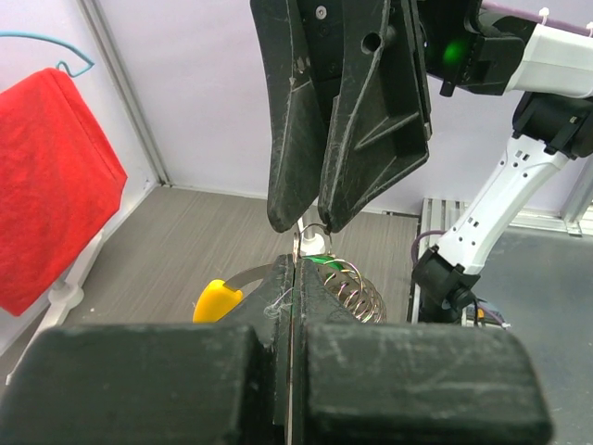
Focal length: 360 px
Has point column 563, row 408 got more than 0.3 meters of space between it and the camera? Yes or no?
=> yes
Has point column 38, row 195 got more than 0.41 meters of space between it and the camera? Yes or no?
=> yes
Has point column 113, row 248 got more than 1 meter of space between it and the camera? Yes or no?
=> no
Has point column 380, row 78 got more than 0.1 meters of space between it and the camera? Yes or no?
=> yes
